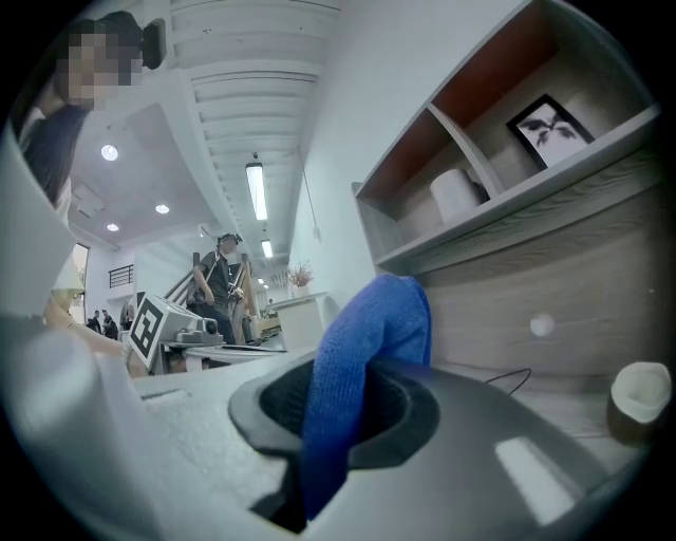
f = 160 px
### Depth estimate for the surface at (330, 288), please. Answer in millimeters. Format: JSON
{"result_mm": 1489}

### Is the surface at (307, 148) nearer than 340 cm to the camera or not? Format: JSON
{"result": true}

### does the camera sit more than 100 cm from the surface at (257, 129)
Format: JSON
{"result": true}

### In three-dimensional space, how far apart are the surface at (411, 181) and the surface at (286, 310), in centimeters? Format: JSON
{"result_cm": 96.9}

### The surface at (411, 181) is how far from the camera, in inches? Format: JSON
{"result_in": 16.0}

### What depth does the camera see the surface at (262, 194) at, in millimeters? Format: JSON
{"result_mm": 1988}

